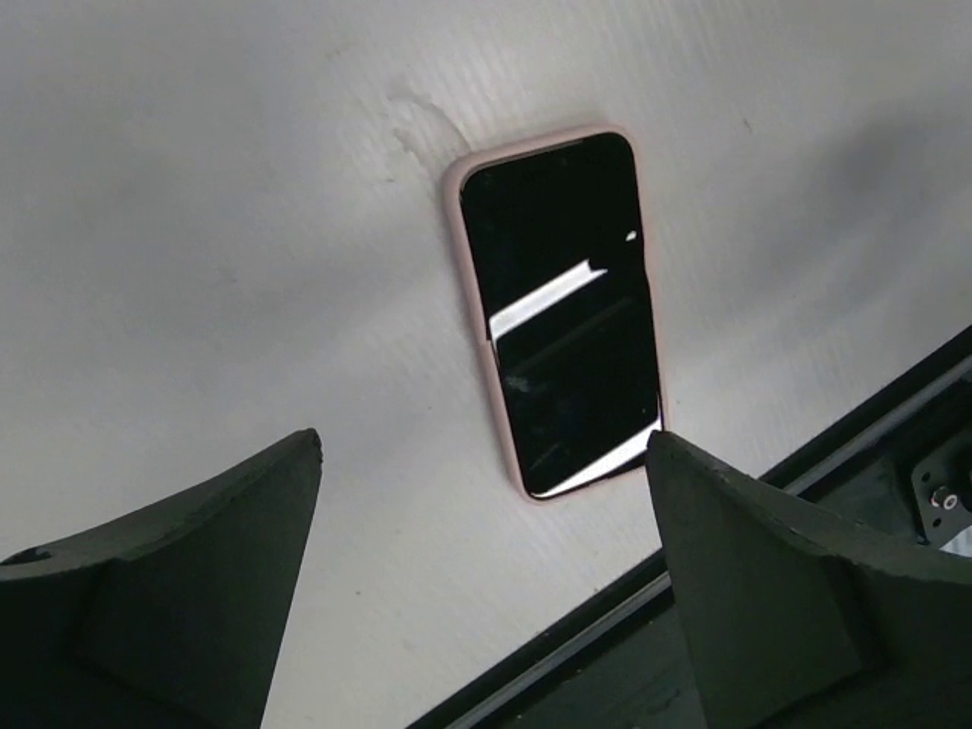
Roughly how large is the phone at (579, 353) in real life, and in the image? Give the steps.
True size ~ 15.0 cm
Edges: (530, 141), (608, 477)
Size in the image = sqrt((608 - 530)**2 + (477 - 141)**2) = 345 px
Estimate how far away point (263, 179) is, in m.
0.200
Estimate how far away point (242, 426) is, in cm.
22.6
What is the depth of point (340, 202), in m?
0.209
